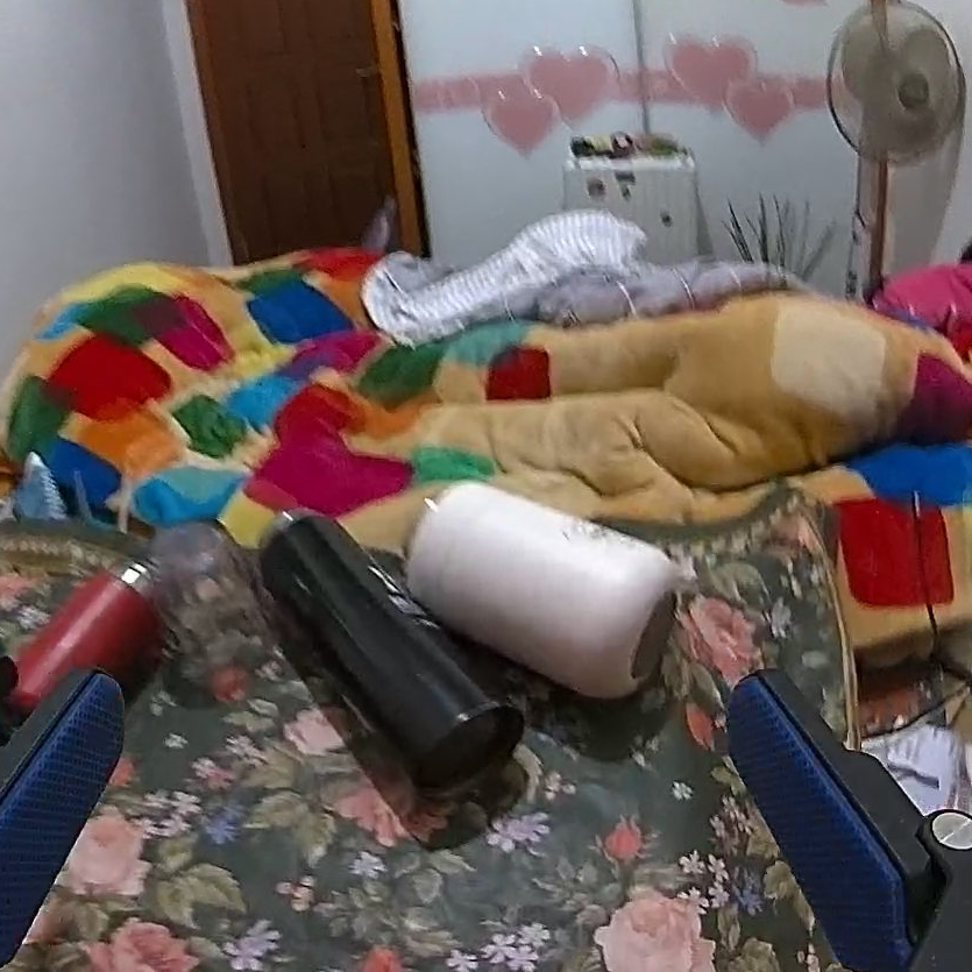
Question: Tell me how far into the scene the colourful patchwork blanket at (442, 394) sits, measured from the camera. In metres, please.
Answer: 0.873 m

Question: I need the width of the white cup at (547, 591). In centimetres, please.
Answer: 8.0 cm

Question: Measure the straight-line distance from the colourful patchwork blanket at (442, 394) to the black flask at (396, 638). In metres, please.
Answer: 0.555 m

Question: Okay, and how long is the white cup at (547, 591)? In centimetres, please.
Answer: 14.7 cm

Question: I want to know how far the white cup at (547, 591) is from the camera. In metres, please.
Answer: 0.345 m

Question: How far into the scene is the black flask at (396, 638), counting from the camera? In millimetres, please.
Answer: 350 mm

